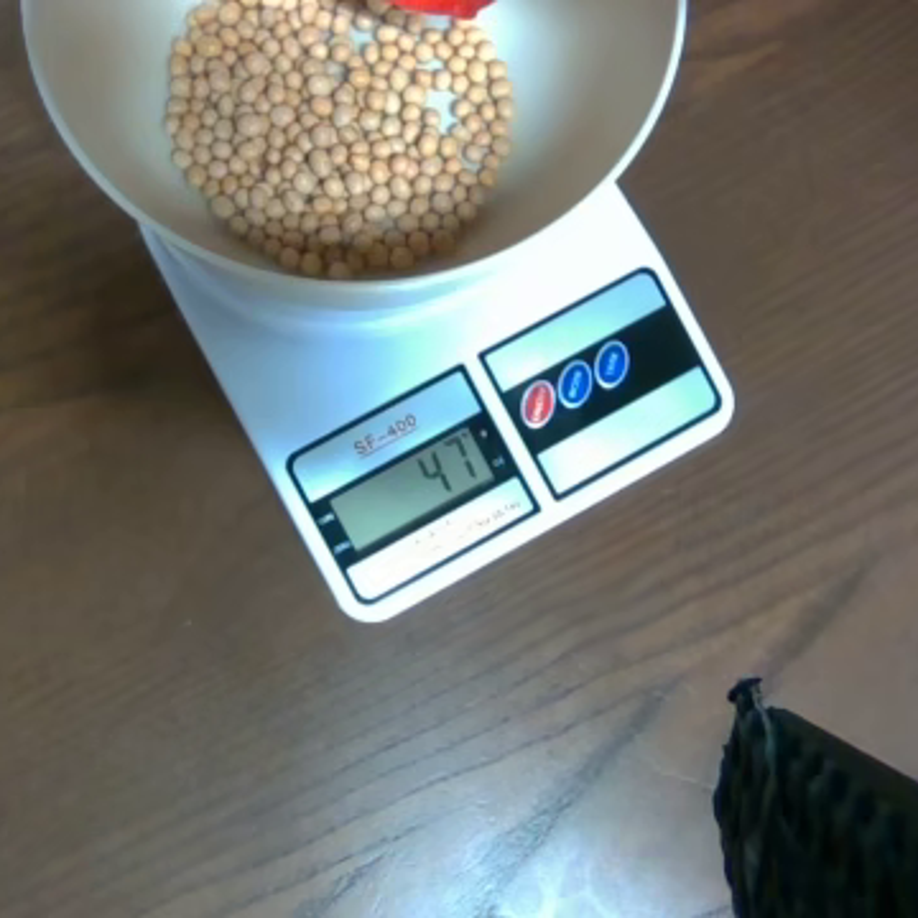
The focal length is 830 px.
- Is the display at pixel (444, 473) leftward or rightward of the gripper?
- Right
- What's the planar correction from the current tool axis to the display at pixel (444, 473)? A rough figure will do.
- Right 3 cm and down 5 cm
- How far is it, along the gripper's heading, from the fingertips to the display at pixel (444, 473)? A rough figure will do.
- About 17 cm
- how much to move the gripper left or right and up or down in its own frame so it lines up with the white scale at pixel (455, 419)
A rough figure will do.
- Right 4 cm and down 4 cm
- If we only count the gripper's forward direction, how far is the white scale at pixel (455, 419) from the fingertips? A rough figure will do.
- About 18 cm
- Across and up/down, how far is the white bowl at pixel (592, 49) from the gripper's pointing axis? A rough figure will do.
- Right 7 cm and up 7 cm
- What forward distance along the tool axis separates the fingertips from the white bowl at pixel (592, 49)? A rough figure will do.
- About 19 cm
